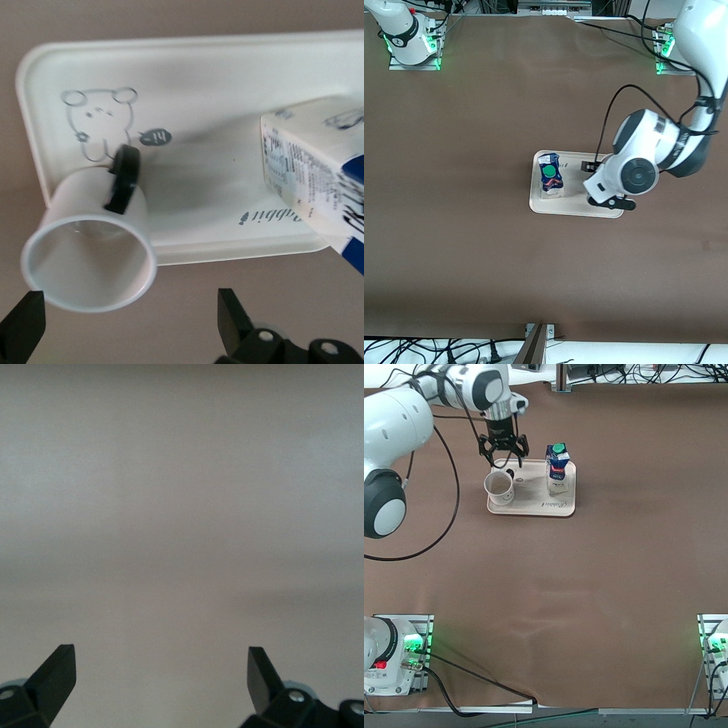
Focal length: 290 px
fingers to the cup at 92,254 how far -> 0.124 metres.
